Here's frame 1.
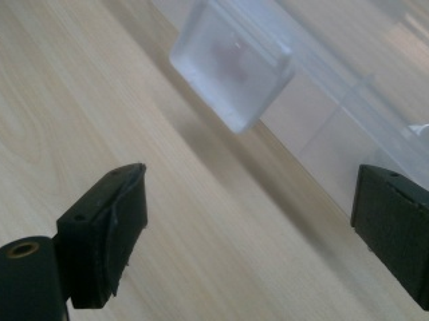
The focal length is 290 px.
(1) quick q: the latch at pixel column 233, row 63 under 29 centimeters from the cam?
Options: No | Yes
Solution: Yes
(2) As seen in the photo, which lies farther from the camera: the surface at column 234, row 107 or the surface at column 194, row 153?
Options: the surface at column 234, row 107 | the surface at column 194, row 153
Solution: the surface at column 194, row 153
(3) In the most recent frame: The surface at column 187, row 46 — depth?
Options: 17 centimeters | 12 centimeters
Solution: 17 centimeters
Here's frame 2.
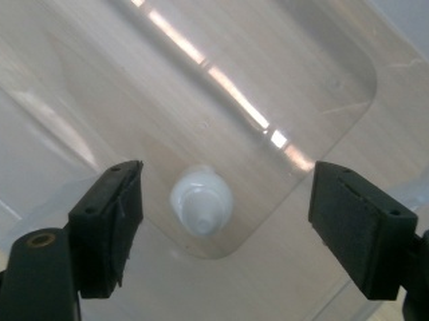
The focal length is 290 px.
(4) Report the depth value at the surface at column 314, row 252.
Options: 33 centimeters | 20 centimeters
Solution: 20 centimeters
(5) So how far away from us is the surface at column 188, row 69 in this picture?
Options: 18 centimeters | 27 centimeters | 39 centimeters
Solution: 18 centimeters
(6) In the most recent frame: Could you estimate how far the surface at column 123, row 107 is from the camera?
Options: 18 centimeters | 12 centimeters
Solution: 18 centimeters
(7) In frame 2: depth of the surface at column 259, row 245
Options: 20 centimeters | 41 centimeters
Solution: 20 centimeters
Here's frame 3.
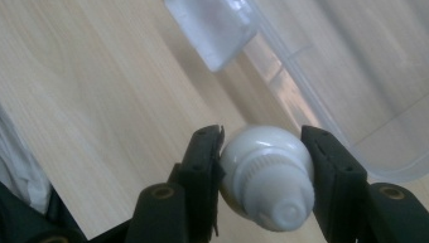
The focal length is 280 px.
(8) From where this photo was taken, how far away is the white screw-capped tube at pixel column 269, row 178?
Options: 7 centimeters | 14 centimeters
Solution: 7 centimeters
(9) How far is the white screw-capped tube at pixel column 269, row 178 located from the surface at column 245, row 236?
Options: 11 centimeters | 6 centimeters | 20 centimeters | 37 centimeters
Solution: 20 centimeters
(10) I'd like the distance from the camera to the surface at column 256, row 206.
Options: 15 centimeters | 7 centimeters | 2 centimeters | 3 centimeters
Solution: 7 centimeters
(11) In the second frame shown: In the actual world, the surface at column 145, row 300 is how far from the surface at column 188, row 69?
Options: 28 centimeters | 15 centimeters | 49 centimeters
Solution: 15 centimeters
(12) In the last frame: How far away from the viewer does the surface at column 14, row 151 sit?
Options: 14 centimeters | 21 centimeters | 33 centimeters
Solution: 33 centimeters
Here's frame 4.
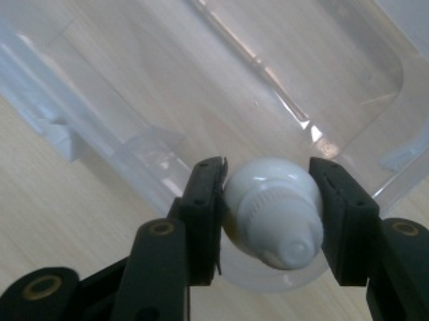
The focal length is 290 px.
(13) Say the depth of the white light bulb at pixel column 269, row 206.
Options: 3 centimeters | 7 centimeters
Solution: 7 centimeters
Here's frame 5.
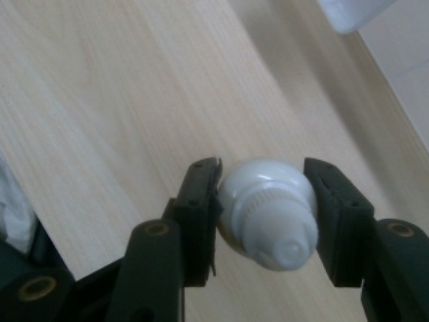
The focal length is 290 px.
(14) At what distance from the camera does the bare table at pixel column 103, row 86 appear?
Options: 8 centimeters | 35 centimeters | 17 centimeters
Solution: 17 centimeters
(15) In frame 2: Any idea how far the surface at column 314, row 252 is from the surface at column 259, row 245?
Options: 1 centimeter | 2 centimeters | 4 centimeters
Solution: 4 centimeters
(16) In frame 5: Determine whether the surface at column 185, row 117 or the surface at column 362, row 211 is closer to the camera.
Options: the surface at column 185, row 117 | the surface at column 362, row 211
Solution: the surface at column 362, row 211
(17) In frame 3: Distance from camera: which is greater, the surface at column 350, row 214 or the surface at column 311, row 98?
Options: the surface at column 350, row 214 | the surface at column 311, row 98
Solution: the surface at column 311, row 98
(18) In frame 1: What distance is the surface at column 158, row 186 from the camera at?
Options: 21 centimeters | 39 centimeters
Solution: 21 centimeters
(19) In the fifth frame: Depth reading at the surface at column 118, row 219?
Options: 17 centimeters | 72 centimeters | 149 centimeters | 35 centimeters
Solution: 17 centimeters
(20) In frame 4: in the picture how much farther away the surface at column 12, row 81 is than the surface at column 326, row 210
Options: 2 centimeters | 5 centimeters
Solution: 5 centimeters
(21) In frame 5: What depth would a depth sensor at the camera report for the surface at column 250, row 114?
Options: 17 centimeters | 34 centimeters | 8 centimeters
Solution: 17 centimeters
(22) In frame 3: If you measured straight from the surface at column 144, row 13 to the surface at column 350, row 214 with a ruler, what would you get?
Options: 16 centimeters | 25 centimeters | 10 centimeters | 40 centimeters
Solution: 25 centimeters
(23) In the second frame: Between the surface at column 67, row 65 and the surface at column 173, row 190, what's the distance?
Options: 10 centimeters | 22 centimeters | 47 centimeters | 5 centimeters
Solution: 10 centimeters
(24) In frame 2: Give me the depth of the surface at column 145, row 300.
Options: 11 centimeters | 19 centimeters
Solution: 19 centimeters
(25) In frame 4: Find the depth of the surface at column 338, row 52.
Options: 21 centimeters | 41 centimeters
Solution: 21 centimeters
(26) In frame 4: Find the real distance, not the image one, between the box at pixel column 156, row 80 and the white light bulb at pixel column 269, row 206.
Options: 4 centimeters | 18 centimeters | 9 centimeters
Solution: 18 centimeters
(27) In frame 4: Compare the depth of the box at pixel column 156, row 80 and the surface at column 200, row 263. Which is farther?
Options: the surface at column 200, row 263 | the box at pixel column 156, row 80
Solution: the box at pixel column 156, row 80
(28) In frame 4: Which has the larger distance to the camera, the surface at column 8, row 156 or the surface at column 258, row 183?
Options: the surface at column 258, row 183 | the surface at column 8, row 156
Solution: the surface at column 8, row 156
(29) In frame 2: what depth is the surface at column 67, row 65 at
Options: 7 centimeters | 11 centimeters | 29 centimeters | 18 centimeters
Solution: 18 centimeters
